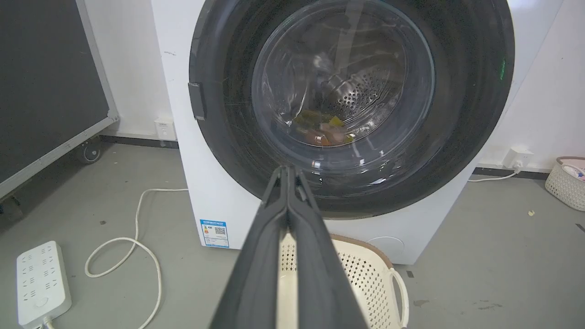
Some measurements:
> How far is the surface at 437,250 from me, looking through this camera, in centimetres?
70.6
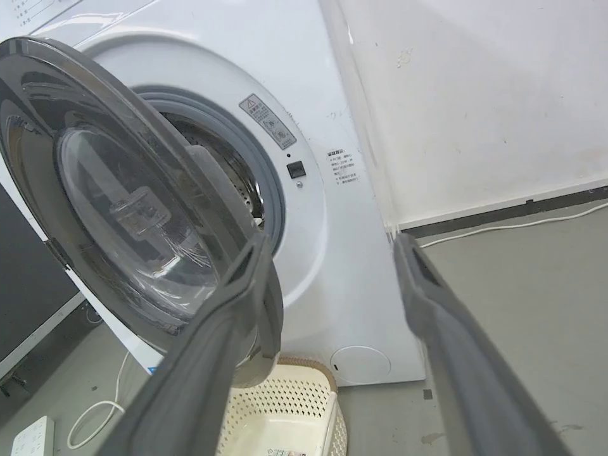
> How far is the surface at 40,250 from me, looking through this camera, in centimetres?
113.8
